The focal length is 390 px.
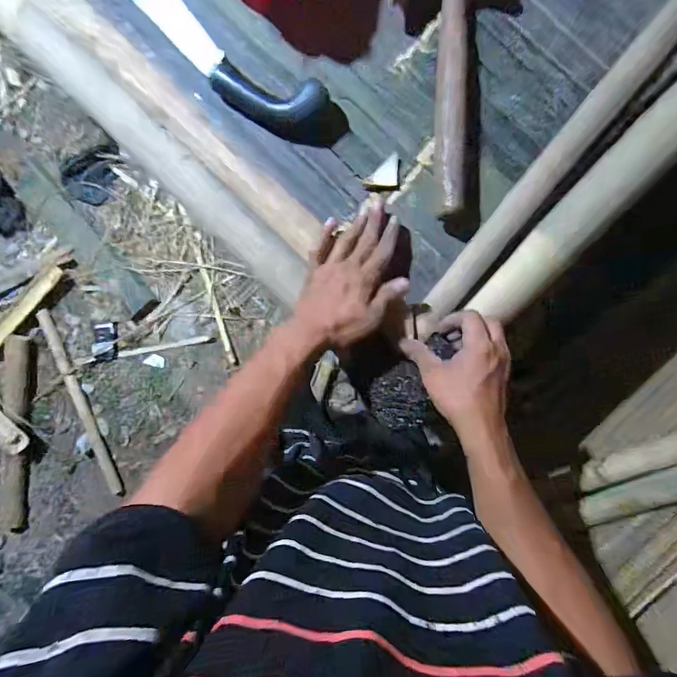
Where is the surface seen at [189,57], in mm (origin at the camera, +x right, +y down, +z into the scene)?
(-175, -329, 451)

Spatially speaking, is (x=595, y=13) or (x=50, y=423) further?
(x=50, y=423)

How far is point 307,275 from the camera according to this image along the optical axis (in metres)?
0.439

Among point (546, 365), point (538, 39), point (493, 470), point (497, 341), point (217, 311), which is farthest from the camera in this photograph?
point (217, 311)

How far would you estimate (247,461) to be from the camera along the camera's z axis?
316mm

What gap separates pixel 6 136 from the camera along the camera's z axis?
4.434ft

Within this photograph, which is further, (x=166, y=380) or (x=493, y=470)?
(x=166, y=380)

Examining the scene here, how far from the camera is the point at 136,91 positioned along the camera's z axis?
45.5 centimetres

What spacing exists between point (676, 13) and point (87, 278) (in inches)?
60.18

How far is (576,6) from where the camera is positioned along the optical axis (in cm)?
43.4

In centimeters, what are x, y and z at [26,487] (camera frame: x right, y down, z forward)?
(-106.7, 51.0, 131.6)

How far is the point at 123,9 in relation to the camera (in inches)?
17.91

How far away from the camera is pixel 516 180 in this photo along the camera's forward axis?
0.444 m

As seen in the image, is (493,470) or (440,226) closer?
(493,470)

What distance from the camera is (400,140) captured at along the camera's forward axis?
1.484 feet

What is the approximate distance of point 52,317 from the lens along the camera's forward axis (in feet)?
4.332

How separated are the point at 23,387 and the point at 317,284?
1391 mm

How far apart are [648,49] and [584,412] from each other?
473 millimetres

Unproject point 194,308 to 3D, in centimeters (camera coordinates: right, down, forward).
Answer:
(-49.2, -10.1, 131.4)

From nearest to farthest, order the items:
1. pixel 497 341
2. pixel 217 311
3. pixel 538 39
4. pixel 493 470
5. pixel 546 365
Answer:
pixel 493 470
pixel 497 341
pixel 538 39
pixel 546 365
pixel 217 311

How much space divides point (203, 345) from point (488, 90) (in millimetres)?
1121

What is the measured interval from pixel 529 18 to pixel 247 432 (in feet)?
1.801

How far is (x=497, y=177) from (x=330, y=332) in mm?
270
